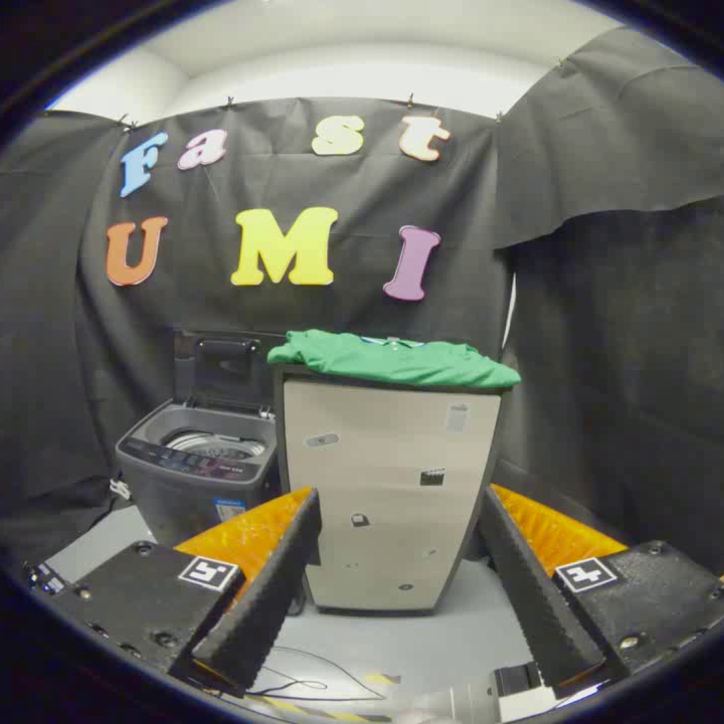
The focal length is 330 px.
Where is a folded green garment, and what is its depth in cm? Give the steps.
Location: (394, 360)
Edge pixels: (272, 349), (517, 372)
Size in the image = √((517 - 272)² + (372 - 349)²) = 246 px
True size ≈ 39.8 cm
Distance from the camera = focal length × true size / size in the image = 330 × 39.8 / 246 = 53.4 cm
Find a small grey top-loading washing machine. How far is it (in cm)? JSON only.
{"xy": [197, 478], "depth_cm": 47.3}
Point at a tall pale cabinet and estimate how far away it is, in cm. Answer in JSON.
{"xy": [388, 493], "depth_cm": 53.1}
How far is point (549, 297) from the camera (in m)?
0.827
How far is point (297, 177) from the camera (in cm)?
87.1
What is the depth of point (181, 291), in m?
0.898
